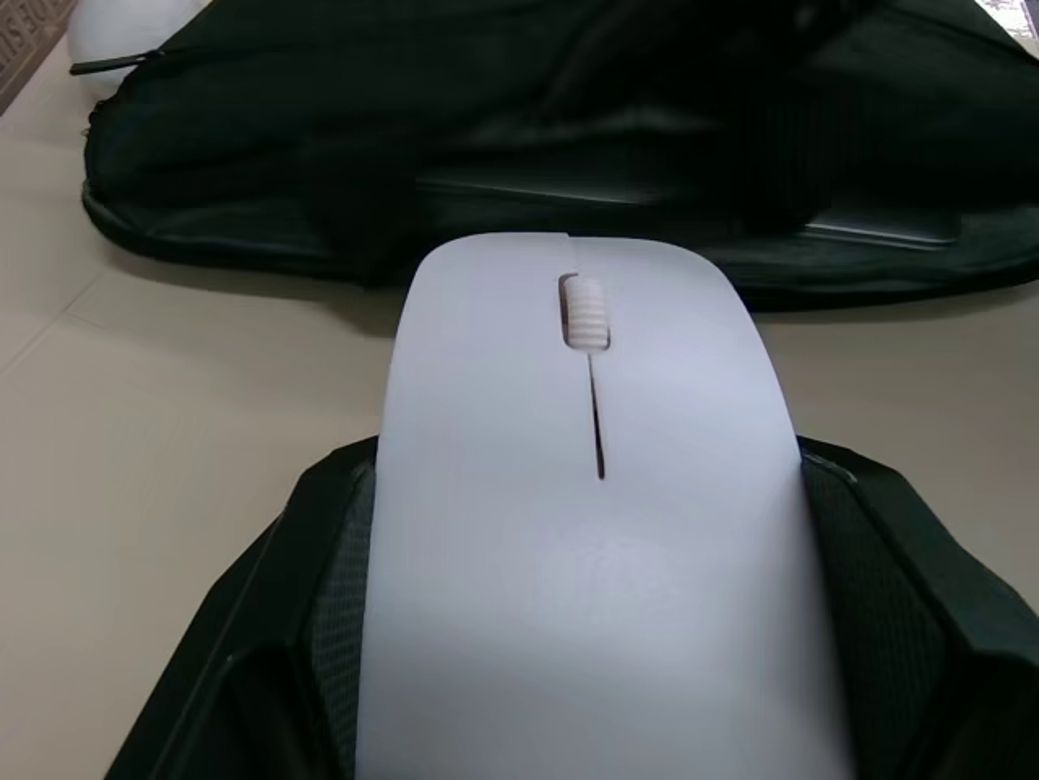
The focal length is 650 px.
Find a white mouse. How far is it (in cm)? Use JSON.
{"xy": [596, 605], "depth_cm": 6.9}
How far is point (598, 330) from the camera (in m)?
0.091
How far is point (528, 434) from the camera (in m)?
0.080
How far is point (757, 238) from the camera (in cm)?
20.2
